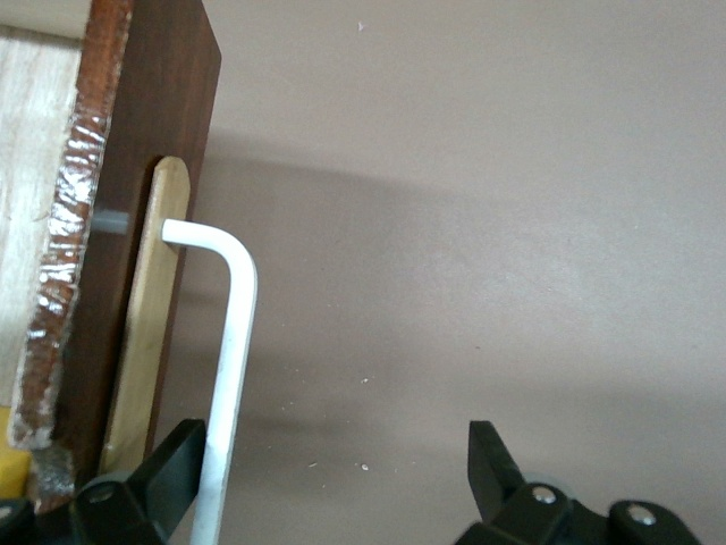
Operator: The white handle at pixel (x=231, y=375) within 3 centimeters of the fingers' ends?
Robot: No.
